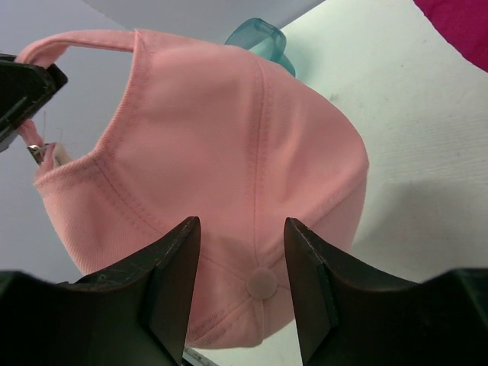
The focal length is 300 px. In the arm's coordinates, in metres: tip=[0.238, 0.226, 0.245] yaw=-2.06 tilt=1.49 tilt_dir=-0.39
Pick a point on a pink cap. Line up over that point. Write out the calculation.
Pink cap: pixel (229, 137)
Where the gripper would land: (245, 222)
Offset right in the image ≈ 0.012 m (as if seen from straight overhead; perspective puts the point's pixel left of the landing spot)
Offset up in the image ≈ 0.038 m
Image right, in the arm's axes = (cos(yaw), sin(yaw)) = (cos(-2.06), sin(-2.06)) = (-0.470, -0.883)
Image up, in the arm's axes = (-sin(yaw), cos(yaw)) = (0.883, -0.470)
Move = offset right × image right + offset up × image up = 0.012 × (-0.470, -0.883) + 0.038 × (0.883, -0.470) = (0.028, -0.028) m
New position = tip + move = (0.238, 0.226) + (0.028, -0.028) = (0.266, 0.198) m
Length of the move = √(0.028² + (-0.028)²) = 0.040 m
Lined up to begin with (within 0.02 m)? 0.040 ≥ 0.02, so no
